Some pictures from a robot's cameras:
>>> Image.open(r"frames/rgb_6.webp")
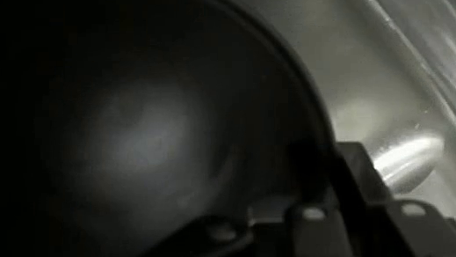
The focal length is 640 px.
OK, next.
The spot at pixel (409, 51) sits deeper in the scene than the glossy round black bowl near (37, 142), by 11.3 cm.
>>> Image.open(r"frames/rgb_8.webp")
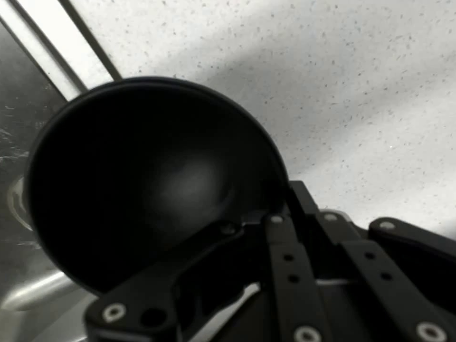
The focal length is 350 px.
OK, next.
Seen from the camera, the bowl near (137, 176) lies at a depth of 19.6 cm.
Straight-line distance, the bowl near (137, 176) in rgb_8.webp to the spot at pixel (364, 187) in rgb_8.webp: 25.2 cm.
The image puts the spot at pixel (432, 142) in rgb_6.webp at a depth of 45.3 cm.
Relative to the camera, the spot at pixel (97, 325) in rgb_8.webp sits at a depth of 8.2 cm.
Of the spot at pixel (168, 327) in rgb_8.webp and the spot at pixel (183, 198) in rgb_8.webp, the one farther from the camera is the spot at pixel (183, 198) in rgb_8.webp.
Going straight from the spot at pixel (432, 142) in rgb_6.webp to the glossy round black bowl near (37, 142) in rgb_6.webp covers 32.4 cm.
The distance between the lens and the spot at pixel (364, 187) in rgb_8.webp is 35.9 cm.
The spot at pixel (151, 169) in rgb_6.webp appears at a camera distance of 21.0 cm.
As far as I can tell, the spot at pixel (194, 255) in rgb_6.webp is 11.4 cm from the camera.
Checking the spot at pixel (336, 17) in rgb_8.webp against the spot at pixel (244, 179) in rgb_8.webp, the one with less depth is the spot at pixel (244, 179) in rgb_8.webp.
